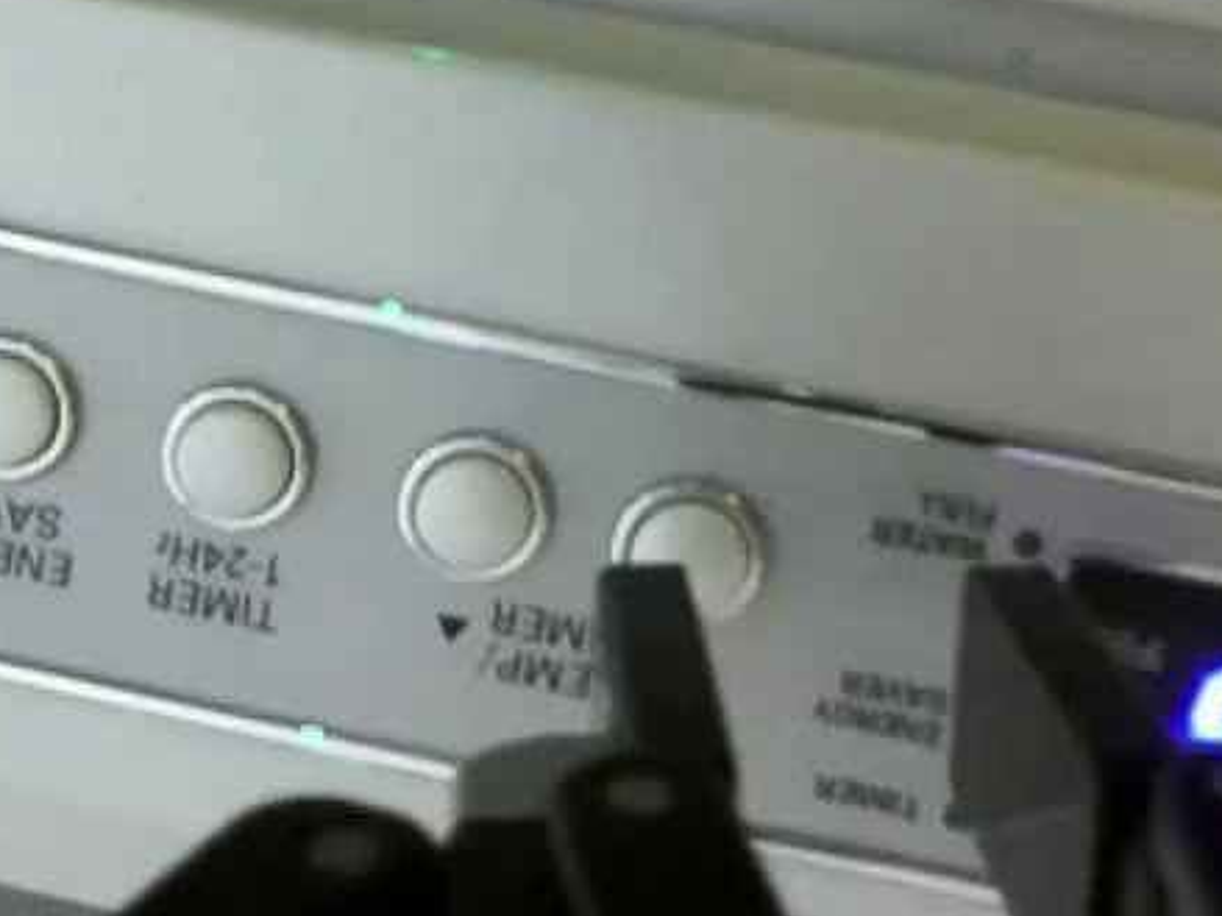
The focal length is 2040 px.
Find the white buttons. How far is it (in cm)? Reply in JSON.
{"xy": [474, 508], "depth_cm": 21.1}
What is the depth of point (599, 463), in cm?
20.9
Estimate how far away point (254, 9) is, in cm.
20.7
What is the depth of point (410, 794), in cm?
22.1
